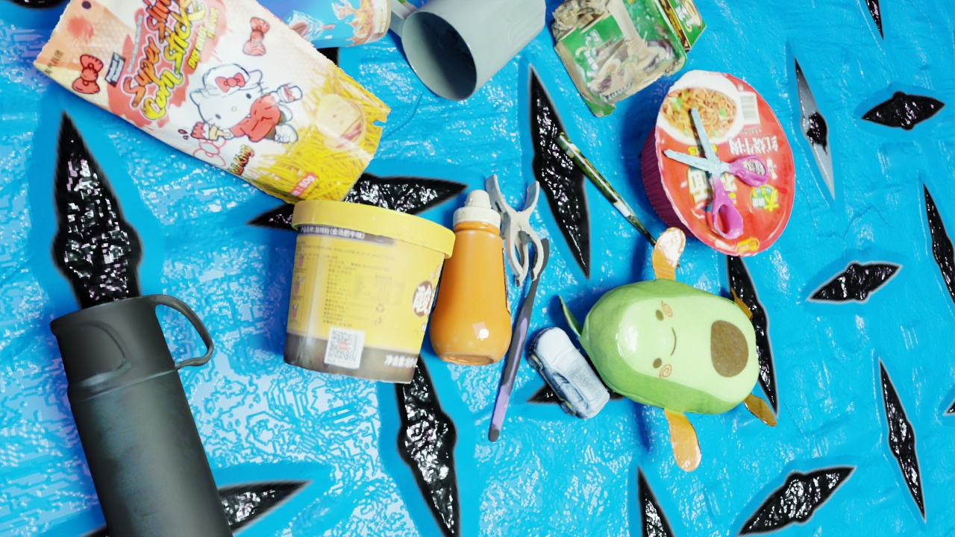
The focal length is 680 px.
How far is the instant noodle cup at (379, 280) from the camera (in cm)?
49.7
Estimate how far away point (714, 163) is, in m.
0.677
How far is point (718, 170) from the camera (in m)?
0.655
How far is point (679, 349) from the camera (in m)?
0.598
